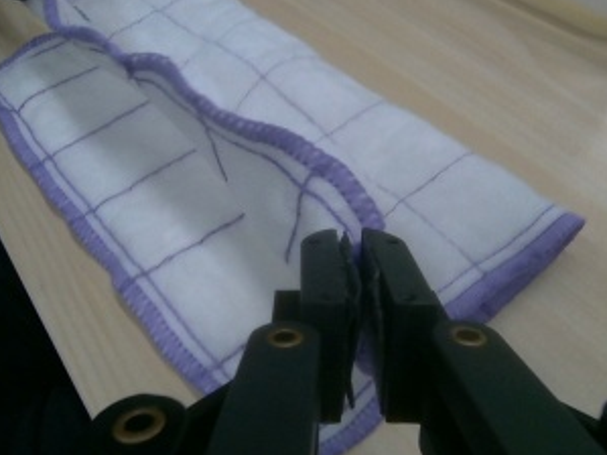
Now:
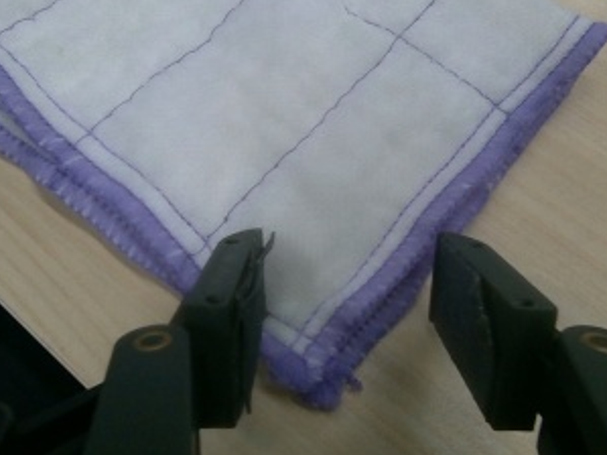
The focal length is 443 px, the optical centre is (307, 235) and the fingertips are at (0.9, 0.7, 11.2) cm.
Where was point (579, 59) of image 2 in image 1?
[551, 239]
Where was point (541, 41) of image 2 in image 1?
[518, 220]
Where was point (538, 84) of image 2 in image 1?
[515, 254]
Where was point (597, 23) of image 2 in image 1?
[569, 213]
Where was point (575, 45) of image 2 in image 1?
[548, 228]
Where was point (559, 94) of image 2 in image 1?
[534, 265]
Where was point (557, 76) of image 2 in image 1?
[532, 250]
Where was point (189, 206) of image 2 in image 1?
[205, 336]
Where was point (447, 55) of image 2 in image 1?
[439, 220]
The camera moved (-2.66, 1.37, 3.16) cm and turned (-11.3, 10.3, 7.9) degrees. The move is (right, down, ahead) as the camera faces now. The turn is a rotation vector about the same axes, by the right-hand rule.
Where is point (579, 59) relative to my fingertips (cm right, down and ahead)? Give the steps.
In image 1: (551, 239)
Lens distortion: small
Corrected for the turn = (551, 239) rotated by (11.3, -10.3, -7.9) degrees = (453, 127)
Parallax in x = 453 - 579 = -126 px
Pixels from centre = 453 - 307 = 146 px
Depth = (focal length * move right - pixels from centre * move ahead) / parallax = (443 * (-2.66) - 146 * 3.16) / (-126) = (-1178.38 - 461.36) / (-126) = -1639.74 / (-126) = 13.0 cm
Right of the camera = (x - centre x) * depth / focal length = (579 - 307) * 13.0 / 443 = 8.0 cm
Down from the camera = (y - centre y) * depth / focal length = (59 - 235) * 13.0 / 443 = -5.2 cm
From the fingertips = (right, down, depth) - fingertips = (8.0, -5.2, 13.0) - (0.9, 0.7, 11.2) = (7.1, -5.9, 1.8) cm
Between the fingers? no
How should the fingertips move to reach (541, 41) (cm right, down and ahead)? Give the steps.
In image 1: (518, 220)
Lens distortion: small
Corrected for the turn = (518, 220) rotated by (11.3, -10.3, -7.9) degrees = (422, 112)
Parallax in x = 422 - 541 = -119 px
Pixels from centre = 422 - 307 = 115 px
Depth = (focal length * move right - pixels from centre * move ahead) / parallax = (443 * (-2.66) - 115 * 3.16) / (-119) = (-1178.38 - 363.4) / (-119) = -1541.78 / (-119) = 13.0 cm
Right of the camera = (x - centre x) * depth / focal length = (541 - 307) * 13.0 / 443 = 6.9 cm
Down from the camera = (y - centre y) * depth / focal length = (41 - 235) * 13.0 / 443 = -5.7 cm
From the fingertips = (right, down, depth) - fingertips = (6.9, -5.7, 13.0) - (0.9, 0.7, 11.2) = (6.0, -6.4, 1.8) cm
Between the fingers? no
